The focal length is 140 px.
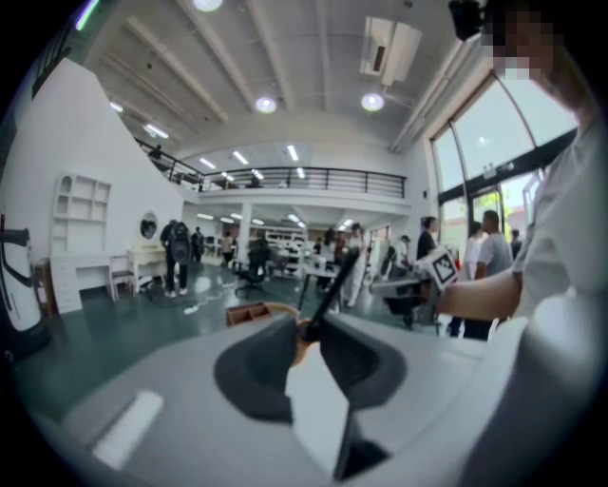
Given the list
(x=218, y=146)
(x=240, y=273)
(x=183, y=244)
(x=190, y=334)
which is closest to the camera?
(x=190, y=334)

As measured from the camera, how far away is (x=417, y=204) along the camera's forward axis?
323.7 cm

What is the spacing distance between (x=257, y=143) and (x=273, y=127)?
0.800 meters

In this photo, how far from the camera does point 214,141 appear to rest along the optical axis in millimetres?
4765

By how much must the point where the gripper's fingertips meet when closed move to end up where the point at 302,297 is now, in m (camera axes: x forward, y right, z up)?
(2.070, -0.040, -0.794)

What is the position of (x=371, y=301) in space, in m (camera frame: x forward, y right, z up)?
(2.970, 1.538, -1.313)

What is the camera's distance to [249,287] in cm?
298.2

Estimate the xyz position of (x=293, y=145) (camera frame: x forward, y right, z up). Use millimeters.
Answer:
(5591, -510, 4366)

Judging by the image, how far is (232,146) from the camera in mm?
4662

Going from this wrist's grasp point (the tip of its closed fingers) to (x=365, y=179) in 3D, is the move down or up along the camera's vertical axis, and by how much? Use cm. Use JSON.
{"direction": "up", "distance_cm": 204.6}

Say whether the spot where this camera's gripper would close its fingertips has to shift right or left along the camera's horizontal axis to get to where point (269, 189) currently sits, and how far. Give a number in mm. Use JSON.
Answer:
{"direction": "left", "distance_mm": 1083}

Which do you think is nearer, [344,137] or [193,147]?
[344,137]

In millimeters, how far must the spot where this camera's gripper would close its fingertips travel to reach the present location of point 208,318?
2273

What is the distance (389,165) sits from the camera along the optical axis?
3919 mm

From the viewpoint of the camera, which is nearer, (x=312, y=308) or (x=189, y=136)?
(x=312, y=308)

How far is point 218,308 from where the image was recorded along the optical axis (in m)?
1.970

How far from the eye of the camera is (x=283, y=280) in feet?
13.674

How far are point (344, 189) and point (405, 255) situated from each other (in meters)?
2.539

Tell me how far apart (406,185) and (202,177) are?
7.677 m

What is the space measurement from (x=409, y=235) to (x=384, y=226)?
2.160 metres

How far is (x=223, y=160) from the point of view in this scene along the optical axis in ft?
21.912

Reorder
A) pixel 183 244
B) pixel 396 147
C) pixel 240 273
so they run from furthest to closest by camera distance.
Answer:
pixel 396 147
pixel 240 273
pixel 183 244

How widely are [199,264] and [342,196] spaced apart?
216.17 inches

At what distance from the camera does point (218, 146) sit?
4.764 metres

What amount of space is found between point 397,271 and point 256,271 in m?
3.244

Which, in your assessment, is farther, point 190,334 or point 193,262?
point 193,262

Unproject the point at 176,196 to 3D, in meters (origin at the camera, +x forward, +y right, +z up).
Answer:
(2.690, -3.111, 1.148)
